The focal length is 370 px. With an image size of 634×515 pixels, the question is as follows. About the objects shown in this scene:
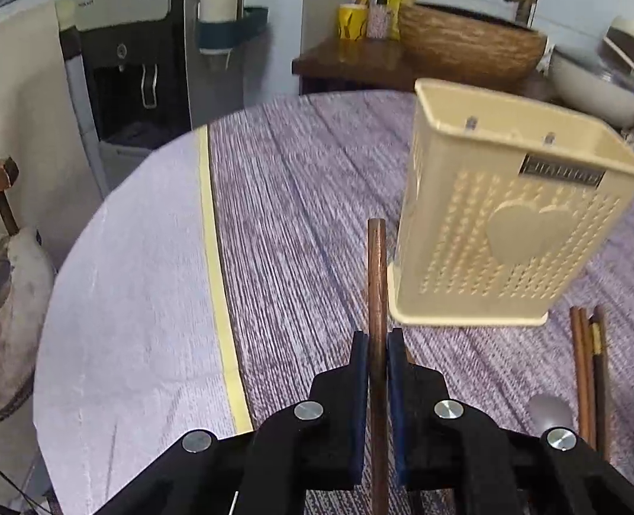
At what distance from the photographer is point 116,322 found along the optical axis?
25.0 centimetres

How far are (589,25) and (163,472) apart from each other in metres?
1.327

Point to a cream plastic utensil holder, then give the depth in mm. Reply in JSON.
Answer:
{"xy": [501, 217], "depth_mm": 174}

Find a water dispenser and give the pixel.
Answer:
[134, 45]

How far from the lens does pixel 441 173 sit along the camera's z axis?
0.162 meters

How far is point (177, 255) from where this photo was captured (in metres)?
0.299

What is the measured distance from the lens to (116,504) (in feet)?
0.163

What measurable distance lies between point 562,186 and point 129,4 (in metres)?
0.770

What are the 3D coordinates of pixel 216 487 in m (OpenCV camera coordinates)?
(-0.022, 0.046, 0.061)

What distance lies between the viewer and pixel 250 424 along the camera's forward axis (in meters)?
0.202

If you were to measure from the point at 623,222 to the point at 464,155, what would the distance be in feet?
1.242

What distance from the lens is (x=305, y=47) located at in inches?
31.02

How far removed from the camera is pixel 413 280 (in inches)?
8.84

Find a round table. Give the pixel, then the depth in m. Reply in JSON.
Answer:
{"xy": [282, 205], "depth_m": 0.350}

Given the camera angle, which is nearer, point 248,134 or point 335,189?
point 335,189

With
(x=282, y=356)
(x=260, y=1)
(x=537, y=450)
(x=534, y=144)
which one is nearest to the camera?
(x=537, y=450)

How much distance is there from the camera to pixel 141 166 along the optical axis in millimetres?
396

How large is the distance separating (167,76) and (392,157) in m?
0.518

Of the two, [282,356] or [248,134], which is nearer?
[282,356]

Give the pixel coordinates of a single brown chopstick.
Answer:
[377,300]

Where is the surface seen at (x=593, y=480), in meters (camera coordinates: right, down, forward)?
(0.049, 0.043, 0.043)
